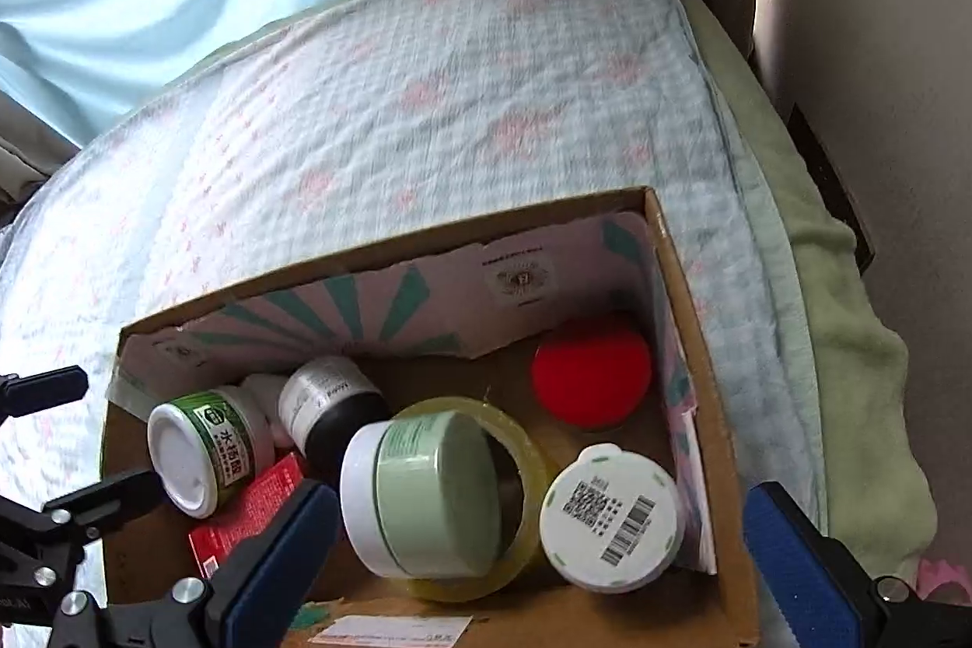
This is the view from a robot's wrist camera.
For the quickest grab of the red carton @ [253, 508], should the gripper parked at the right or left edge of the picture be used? left
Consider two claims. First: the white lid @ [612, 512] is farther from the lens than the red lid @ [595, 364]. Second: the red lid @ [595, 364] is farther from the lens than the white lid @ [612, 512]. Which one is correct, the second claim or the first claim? the second claim
